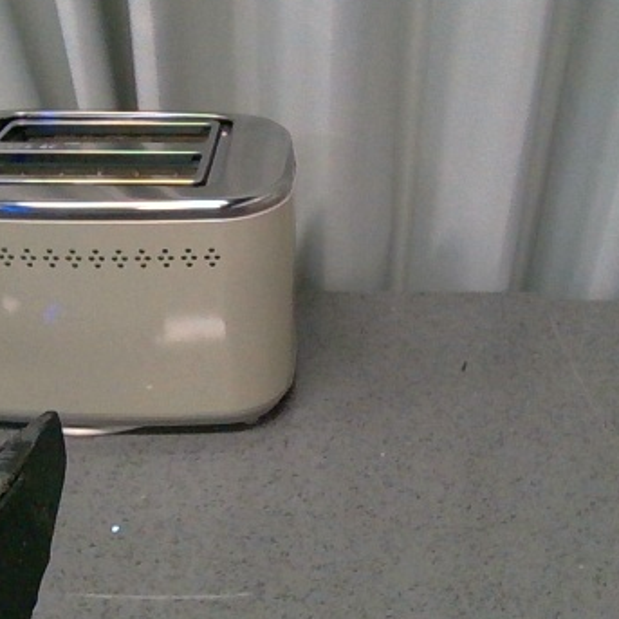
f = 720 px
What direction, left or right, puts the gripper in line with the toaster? left
